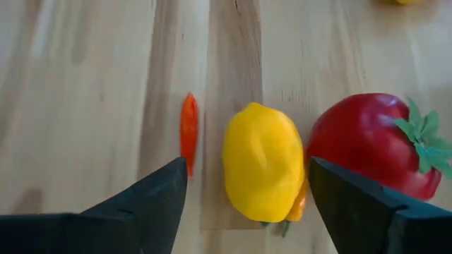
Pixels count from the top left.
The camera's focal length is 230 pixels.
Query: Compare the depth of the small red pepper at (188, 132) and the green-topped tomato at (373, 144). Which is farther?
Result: The farther one is the small red pepper.
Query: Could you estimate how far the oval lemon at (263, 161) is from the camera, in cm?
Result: It's roughly 11.9 centimetres from the lens.
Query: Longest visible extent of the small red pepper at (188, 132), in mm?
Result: I'd guess 58 millimetres.
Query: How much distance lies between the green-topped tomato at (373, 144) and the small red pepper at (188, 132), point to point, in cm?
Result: Just about 10.8 centimetres.
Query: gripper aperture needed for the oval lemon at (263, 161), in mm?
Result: My estimate is 44 millimetres.
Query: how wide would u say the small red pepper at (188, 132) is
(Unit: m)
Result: The small red pepper at (188, 132): about 0.012 metres.
